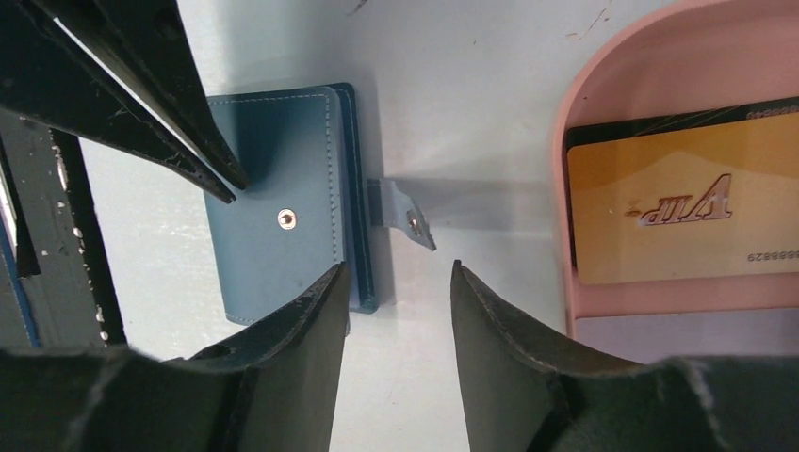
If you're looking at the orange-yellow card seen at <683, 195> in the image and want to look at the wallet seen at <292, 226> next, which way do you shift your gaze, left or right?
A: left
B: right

A

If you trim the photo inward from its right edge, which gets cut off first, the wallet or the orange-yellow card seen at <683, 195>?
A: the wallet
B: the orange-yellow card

B

